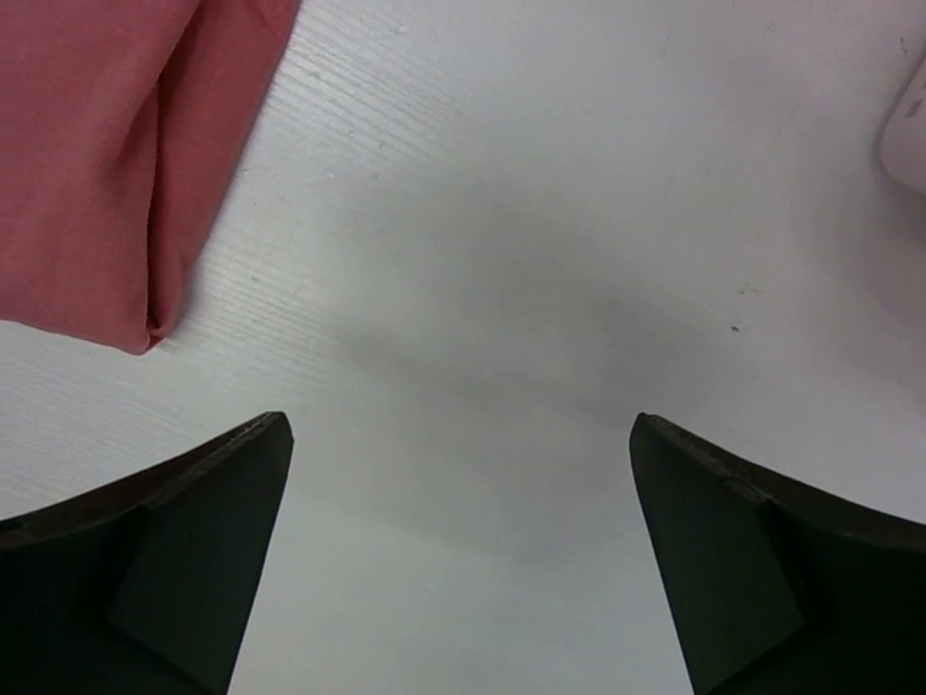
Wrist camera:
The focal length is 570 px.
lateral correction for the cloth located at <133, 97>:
left
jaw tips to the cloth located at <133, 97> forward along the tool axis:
8.4 cm
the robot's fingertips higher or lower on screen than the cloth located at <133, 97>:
lower
